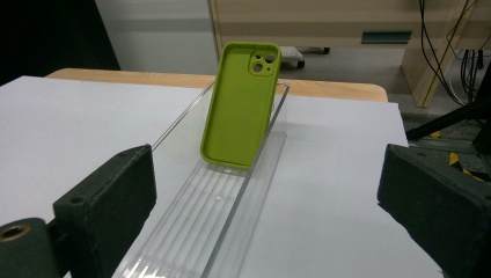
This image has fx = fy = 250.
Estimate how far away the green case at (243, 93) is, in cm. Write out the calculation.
True span ~ 15.6 cm
Endpoints: (227, 166), (255, 43)
Span in pixels = sqrt((255 - 227)**2 + (166 - 43)**2) = 126 px
Depth = focal length * true span / span in pixels = 250 * 15.6 / 126 = 31.0 cm
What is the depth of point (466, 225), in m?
0.062
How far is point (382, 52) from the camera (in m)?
2.027
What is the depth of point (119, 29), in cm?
165.7
